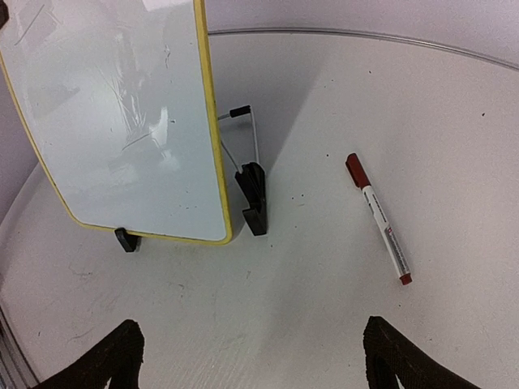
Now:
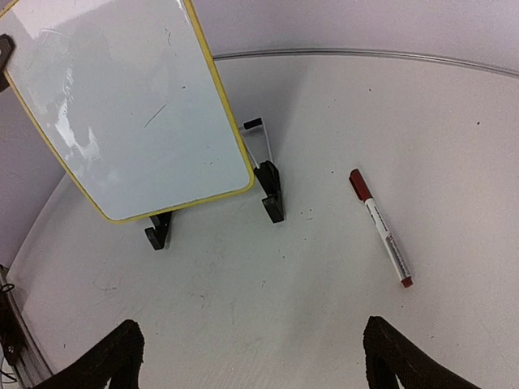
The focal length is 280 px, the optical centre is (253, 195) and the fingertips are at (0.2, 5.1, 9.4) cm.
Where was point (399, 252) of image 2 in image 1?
[398, 246]
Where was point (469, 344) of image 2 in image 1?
[468, 345]
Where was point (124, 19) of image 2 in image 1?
out of view
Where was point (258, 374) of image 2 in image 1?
[240, 373]
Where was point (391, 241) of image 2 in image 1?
[390, 233]
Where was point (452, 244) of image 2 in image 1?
[454, 240]
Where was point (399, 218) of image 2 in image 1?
[399, 209]
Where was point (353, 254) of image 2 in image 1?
[348, 246]
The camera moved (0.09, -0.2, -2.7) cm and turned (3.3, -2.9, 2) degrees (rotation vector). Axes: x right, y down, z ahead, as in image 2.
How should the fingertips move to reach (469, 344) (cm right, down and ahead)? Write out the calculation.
In image 1: (468, 345)
Lens distortion: too large to triangulate
Depth ~ 17.3 cm
Right of the camera ~ 19.2 cm
Down from the camera ~ 13.2 cm
Offset = (right, down, depth) - fingertips = (19.2, 13.2, 17.3) - (0.2, 5.1, 9.4) = (19.0, 8.1, 7.9) cm
If I closed now, would that point be between the fingertips? no
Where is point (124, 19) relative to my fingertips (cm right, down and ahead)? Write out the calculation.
In image 1: out of view, so can't triangulate
Depth ~ 19.6 cm
Right of the camera ~ -11.5 cm
Down from the camera ~ -15.6 cm
Offset = (right, down, depth) - fingertips = (-11.5, -15.6, 19.6) - (0.2, 5.1, 9.4) = (-11.7, -20.7, 10.2) cm
If I closed now, would that point be between the fingertips? no
